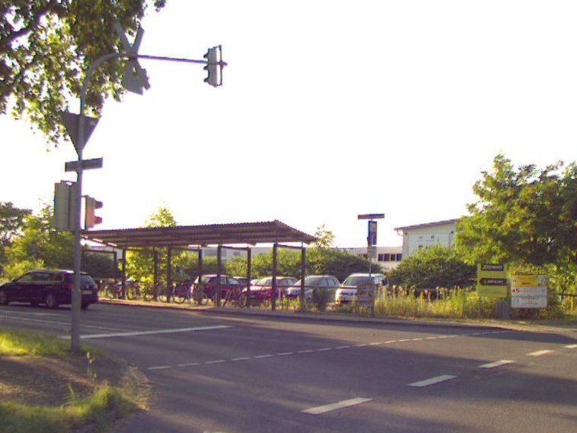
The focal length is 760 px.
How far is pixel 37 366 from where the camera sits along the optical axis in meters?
11.2

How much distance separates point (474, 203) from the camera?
118 feet

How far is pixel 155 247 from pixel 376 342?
2519 cm

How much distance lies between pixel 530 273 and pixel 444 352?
1569cm

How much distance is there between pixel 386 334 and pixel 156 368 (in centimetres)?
870

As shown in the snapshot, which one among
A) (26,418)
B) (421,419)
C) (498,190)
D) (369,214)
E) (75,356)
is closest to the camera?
(26,418)

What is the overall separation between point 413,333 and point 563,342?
12.5 ft

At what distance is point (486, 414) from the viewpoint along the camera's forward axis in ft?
28.3

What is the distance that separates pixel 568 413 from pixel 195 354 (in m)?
7.75

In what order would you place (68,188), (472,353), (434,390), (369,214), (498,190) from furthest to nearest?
(498,190)
(369,214)
(472,353)
(68,188)
(434,390)

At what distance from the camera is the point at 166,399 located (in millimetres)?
9455

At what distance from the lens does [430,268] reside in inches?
1856

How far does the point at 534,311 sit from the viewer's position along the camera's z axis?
1202 inches

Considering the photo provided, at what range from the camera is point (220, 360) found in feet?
45.0

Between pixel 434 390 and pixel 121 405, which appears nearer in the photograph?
pixel 121 405

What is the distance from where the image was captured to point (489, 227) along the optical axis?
3326cm

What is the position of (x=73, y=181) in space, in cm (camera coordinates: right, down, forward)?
(-390, -60, 1380)

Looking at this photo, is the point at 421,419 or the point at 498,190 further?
the point at 498,190

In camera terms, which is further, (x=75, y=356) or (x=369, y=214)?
(x=369, y=214)

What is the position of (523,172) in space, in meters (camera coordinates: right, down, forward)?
(11.09, -1.93, 36.41)

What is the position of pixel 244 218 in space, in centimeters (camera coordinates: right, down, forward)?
(-184, 12, 3159)

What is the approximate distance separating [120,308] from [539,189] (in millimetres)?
19043

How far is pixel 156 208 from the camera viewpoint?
41153 millimetres
